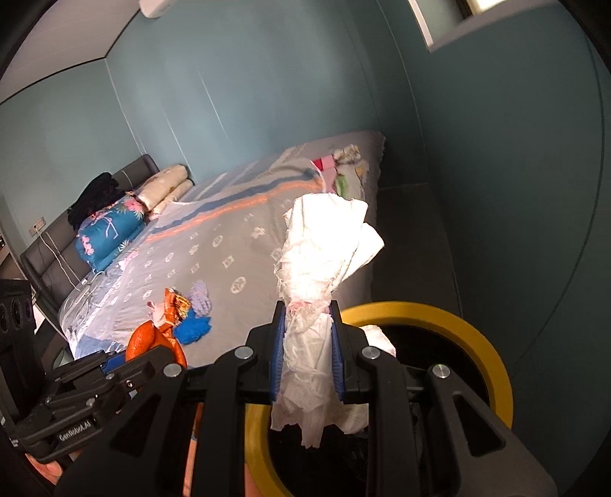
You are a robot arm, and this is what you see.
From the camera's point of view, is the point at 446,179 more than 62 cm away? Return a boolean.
true
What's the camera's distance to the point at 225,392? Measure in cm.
6.2 cm
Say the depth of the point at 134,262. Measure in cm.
93.7 cm
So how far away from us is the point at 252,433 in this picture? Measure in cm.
18.6 cm
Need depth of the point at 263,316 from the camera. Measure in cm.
41.3 cm
